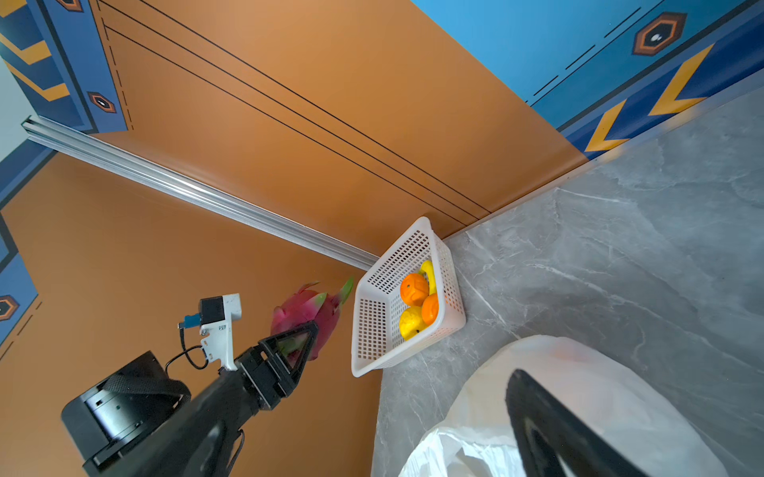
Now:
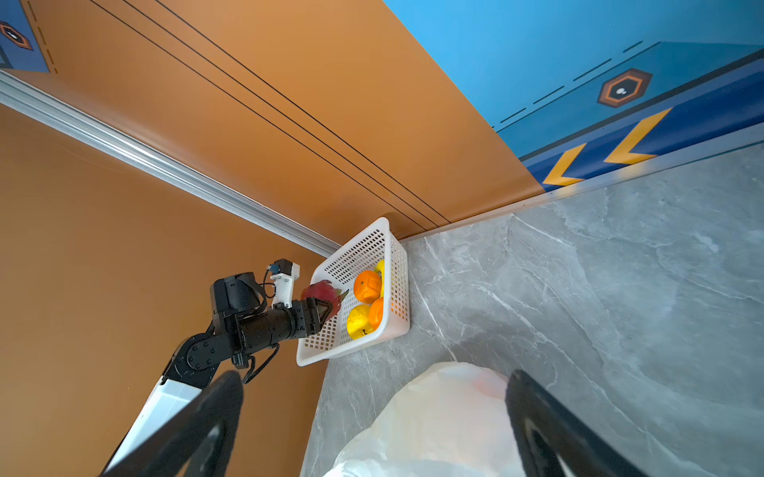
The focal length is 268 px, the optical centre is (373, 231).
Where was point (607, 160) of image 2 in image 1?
[651, 113]
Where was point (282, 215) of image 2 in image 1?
[322, 233]
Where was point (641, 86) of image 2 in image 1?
[676, 27]
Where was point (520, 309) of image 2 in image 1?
[586, 276]
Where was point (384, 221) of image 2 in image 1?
[425, 220]
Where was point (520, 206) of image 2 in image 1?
[564, 180]
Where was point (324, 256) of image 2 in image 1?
[363, 269]
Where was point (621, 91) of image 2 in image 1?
[656, 37]
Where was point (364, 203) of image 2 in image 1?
[400, 210]
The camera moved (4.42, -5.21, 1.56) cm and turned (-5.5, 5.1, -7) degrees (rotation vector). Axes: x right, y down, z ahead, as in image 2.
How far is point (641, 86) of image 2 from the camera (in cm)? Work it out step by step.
Match in image 1: (676, 27)
Lens distortion: small, but non-square pixels can throw off triangulation
Depth ≈ 30.3 cm
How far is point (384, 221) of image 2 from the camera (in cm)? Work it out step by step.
Match in image 1: (425, 220)
Lens distortion: small
With the camera's turn undone = (425, 220) rotated by (5.5, -5.1, 7) degrees = (403, 199)
Disparity in y = 199 - 221 = -22 px
Pixels from centre = 199 - 231 = -32 px
Depth = (focal length * move down - pixels from centre * move ahead) / disparity = (268 * (-5.21) - (-32) * 1.56) / (-22) = (-1396.28 - (-49.92)) / (-22) = -1346.36 / (-22) = 61.2 cm
